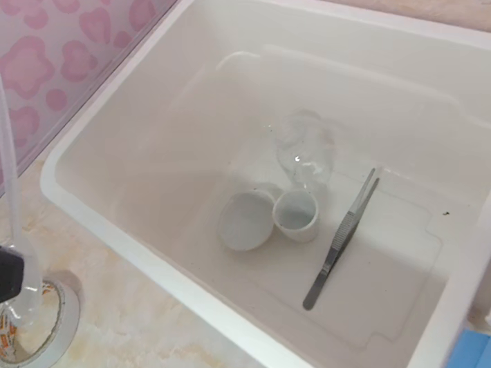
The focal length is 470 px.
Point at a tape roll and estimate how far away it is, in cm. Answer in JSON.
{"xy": [12, 357], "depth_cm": 49.1}
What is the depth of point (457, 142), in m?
0.37
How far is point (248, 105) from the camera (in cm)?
52.2
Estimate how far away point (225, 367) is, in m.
0.42
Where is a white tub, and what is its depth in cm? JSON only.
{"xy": [436, 98], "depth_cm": 35.2}
